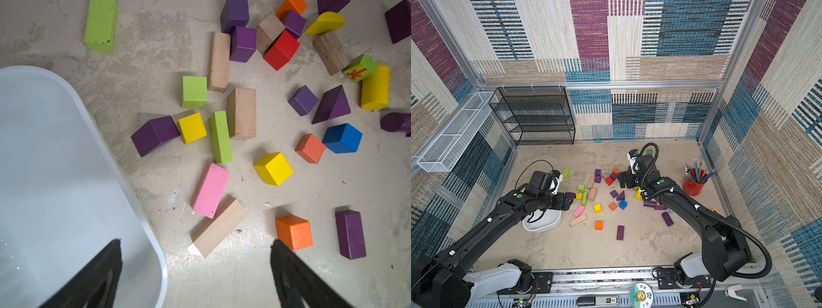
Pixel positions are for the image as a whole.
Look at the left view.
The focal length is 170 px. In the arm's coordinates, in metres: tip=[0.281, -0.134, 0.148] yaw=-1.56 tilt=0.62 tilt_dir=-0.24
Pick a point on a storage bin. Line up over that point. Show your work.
Storage bin: at (38, 160)
Where the gripper would land: (180, 205)
Error right in the image ≈ -0.160 m
Error up in the image ≈ 0.053 m
Image right, in the arm's axes = (cos(yaw), sin(yaw)) = (cos(-1.56), sin(-1.56)) = (0.011, -1.000)
Image up, in the arm's axes = (-sin(yaw), cos(yaw)) = (1.000, 0.011)
Move = error right · image right + error up · image up = -0.160 · (0.011, -1.000) + 0.053 · (1.000, 0.011) = (0.051, 0.161) m
New position = tip + move = (0.281, -0.134) + (0.051, 0.161) = (0.332, 0.027) m
Distance to move = √(0.051² + 0.161²) = 0.169 m
Lined up before moving (within 0.02 m)? 0.169 ≥ 0.02, so no
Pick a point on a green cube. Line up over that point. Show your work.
Green cube: at (359, 68)
Where the gripper would land: (180, 205)
Error right in the image ≈ 0.270 m
Error up in the image ≈ 0.184 m
Image right, in the arm's axes = (cos(yaw), sin(yaw)) = (cos(-1.56), sin(-1.56)) = (0.011, -1.000)
Image up, in the arm's axes = (-sin(yaw), cos(yaw)) = (1.000, 0.011)
Move = error right · image right + error up · image up = 0.270 · (0.011, -1.000) + 0.184 · (1.000, 0.011) = (0.187, -0.268) m
New position = tip + move = (0.281, -0.134) + (0.187, -0.268) = (0.468, -0.402) m
Distance to move = √(0.187² + (-0.268)²) = 0.327 m
Lined up before moving (within 0.02 m)? 0.327 ≥ 0.02, so no
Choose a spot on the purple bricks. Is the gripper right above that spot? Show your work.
Purple bricks: at (155, 134)
Where the gripper would land: (180, 205)
Error right in the image ≈ -0.031 m
Error up in the image ≈ 0.079 m
Image right, in the arm's axes = (cos(yaw), sin(yaw)) = (cos(-1.56), sin(-1.56)) = (0.011, -1.000)
Image up, in the arm's axes = (-sin(yaw), cos(yaw)) = (1.000, 0.011)
Move = error right · image right + error up · image up = -0.031 · (0.011, -1.000) + 0.079 · (1.000, 0.011) = (0.079, 0.032) m
New position = tip + move = (0.281, -0.134) + (0.079, 0.032) = (0.360, -0.102) m
Distance to move = √(0.079² + 0.032²) = 0.085 m
Lined up (within 0.02 m)? 0.085 ≥ 0.02, so no
